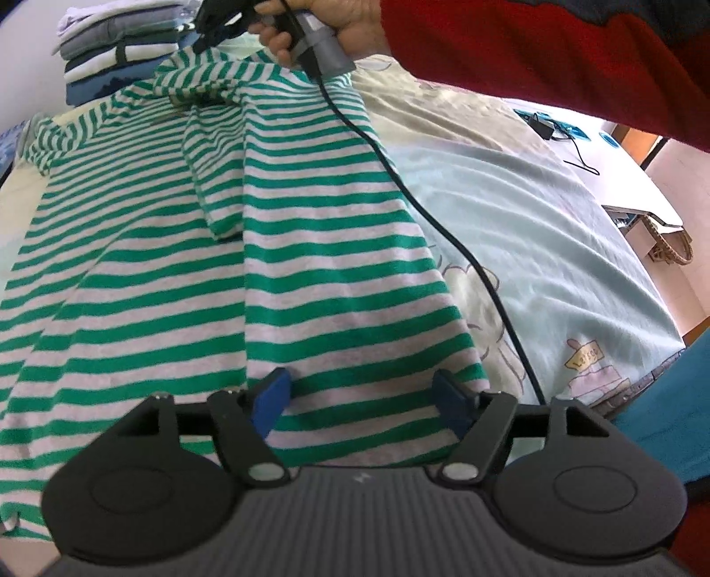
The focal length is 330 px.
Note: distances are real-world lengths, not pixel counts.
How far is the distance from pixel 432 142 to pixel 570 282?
0.193m

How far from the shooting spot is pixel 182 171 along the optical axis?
0.232 metres

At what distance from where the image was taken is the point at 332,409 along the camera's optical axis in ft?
0.489

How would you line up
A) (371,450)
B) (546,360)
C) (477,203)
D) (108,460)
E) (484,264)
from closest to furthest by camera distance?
1. (108,460)
2. (371,450)
3. (546,360)
4. (484,264)
5. (477,203)

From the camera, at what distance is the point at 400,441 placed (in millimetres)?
144

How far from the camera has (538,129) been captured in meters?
0.697

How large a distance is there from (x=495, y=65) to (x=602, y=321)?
20.8 centimetres

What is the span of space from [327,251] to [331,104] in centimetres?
18.2

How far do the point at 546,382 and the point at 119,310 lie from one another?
270mm

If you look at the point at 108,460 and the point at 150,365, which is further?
the point at 150,365

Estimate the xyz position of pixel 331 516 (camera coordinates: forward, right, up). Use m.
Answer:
(0.047, -0.006, -0.038)

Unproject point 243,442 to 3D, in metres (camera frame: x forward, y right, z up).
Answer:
(0.069, -0.029, -0.035)

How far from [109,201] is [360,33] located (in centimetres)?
26.1

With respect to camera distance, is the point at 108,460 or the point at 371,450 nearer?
the point at 108,460

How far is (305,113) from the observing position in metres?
0.274

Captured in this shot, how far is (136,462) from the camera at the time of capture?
2.02 inches

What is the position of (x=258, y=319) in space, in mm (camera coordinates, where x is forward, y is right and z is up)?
(165, -55, -13)

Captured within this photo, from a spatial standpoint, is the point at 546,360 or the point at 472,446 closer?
the point at 472,446

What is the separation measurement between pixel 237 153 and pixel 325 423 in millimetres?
210

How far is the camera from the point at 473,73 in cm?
19.6

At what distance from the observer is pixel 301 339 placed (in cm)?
16.3

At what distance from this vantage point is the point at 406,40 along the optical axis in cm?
19.7

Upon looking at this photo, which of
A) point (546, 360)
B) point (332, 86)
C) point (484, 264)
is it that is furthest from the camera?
point (332, 86)
